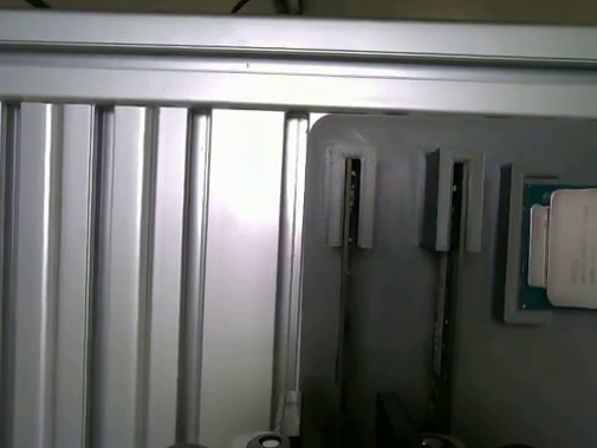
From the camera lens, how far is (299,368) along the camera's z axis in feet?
0.60

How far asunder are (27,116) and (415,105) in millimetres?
157

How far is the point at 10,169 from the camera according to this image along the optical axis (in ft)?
0.64

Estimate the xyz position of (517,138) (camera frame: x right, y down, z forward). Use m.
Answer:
(0.083, -0.032, 0.175)

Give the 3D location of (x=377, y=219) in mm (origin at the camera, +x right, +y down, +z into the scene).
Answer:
(30, -2, 179)

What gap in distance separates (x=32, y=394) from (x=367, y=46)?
0.20m

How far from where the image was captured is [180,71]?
7.40 inches

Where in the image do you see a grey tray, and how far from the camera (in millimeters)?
(400, 239), 178 millimeters

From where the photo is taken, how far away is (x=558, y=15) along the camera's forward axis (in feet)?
3.23

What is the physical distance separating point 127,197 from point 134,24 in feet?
0.23

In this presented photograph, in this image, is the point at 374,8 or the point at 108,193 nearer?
the point at 108,193

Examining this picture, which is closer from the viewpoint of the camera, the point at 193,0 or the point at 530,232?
the point at 530,232

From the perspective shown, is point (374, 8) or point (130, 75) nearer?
point (130, 75)

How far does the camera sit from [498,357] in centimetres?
17.5

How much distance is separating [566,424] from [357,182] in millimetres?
124

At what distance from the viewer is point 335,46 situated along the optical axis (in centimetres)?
18.3

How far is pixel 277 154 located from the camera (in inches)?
7.32

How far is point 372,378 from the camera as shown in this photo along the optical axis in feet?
0.58
